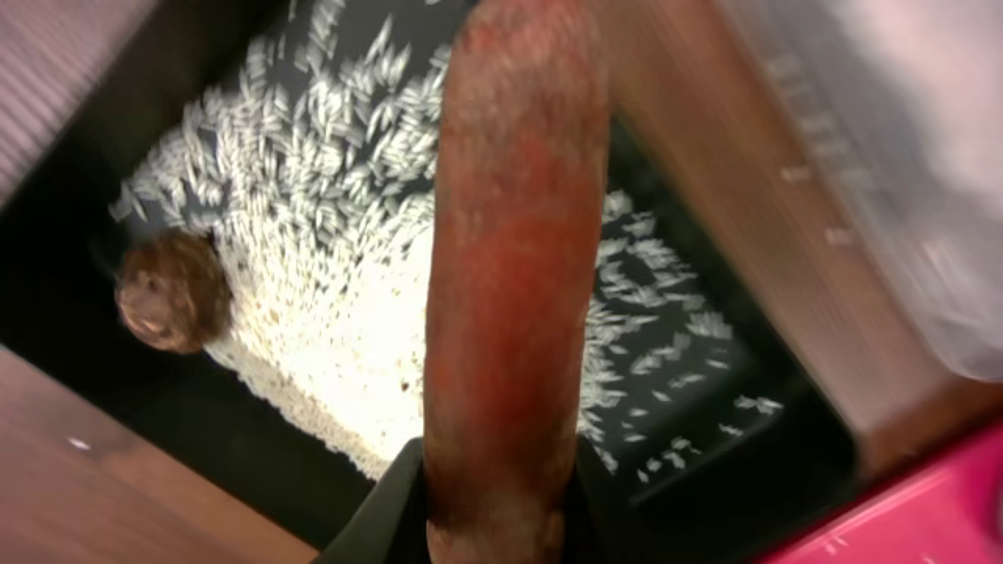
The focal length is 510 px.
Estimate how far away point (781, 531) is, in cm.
20.2
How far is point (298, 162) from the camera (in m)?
0.17
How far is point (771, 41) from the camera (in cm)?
16.3
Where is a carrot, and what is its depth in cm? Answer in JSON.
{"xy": [524, 141], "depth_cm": 6.5}
